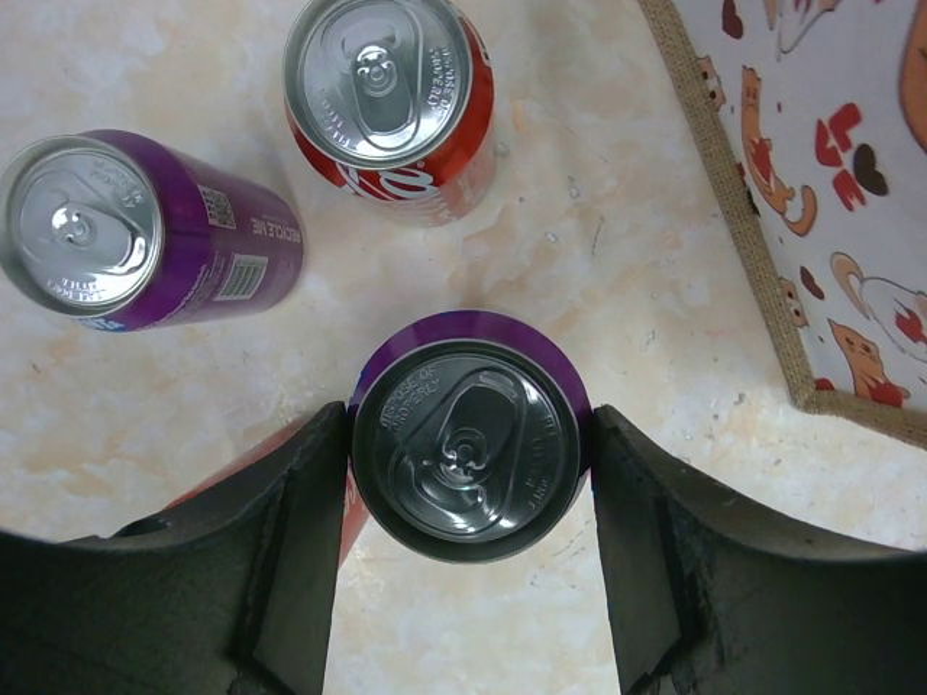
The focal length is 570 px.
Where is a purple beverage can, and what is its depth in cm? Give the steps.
Location: (126, 235)
Opposite edges: (152, 141), (152, 326)
Apparent size = 326 - 141 = 185 px
Real size ~ 5.8 cm
Distance = focal length * real size / apparent size = 570 * 5.8 / 185 = 17.9 cm
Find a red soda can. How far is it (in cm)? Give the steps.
Location: (387, 78)
Opposite edges: (287, 112), (491, 112)
Apparent size = 491 - 287 = 204 px
Real size ~ 6.0 cm
Distance = focal length * real size / apparent size = 570 * 6.0 / 204 = 16.8 cm
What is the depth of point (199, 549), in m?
0.064
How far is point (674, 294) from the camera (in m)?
0.272
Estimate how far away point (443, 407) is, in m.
0.136
